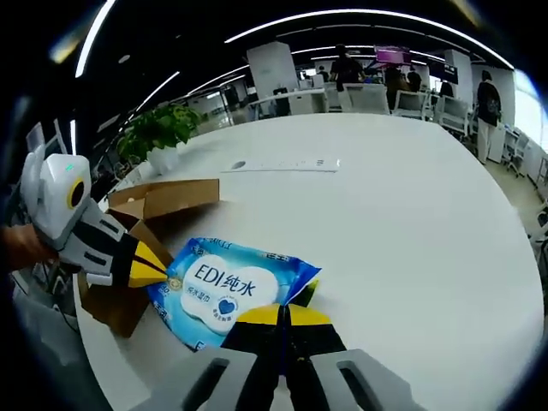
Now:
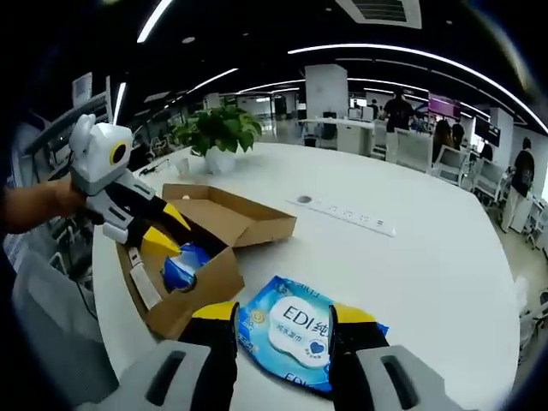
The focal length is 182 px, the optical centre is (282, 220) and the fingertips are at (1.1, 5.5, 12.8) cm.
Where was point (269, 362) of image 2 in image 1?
[180, 330]
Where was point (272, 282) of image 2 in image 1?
[188, 246]
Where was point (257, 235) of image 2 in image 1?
[168, 203]
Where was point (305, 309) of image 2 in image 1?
[216, 264]
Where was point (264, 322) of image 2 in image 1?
[181, 288]
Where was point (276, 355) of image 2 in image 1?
[187, 322]
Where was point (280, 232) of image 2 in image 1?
[200, 197]
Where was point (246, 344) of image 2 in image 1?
[161, 312]
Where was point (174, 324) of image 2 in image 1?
[110, 308]
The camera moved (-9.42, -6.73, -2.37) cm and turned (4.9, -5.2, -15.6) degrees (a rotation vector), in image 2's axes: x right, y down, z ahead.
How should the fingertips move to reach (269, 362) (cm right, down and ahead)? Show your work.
Match in image 1: (180, 330)
Lens distortion: too large to triangulate
Depth by eye ≈ 15.2 cm
Right of the camera ≈ -1.4 cm
Down from the camera ≈ 15.5 cm
Offset = (right, down, depth) − fingertips = (-1.4, 15.5, 15.2) − (1.1, 5.5, 12.8) = (-2.5, 10.0, 2.4) cm
Is that point where the fingertips would close? no
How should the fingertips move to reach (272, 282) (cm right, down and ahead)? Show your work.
Match in image 1: (188, 246)
Lens distortion: too large to triangulate
Depth by eye ≈ 24.0 cm
Right of the camera ≈ -1.3 cm
Down from the camera ≈ 8.7 cm
Offset = (right, down, depth) − fingertips = (-1.3, 8.7, 24.0) − (1.1, 5.5, 12.8) = (-2.4, 3.2, 11.2) cm
Is that point where the fingertips would close? no
